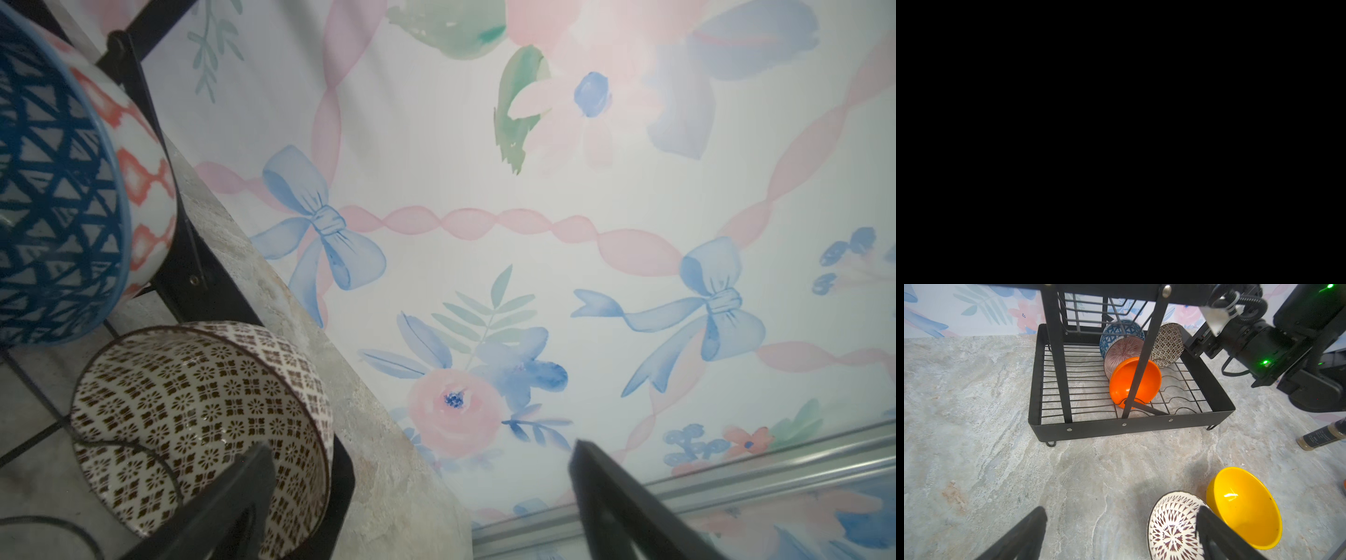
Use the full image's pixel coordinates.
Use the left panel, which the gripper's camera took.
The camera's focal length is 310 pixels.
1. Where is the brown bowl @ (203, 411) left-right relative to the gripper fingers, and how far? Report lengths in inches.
Left: 5.0 in
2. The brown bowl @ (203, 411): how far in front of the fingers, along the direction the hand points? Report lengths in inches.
2.9 in
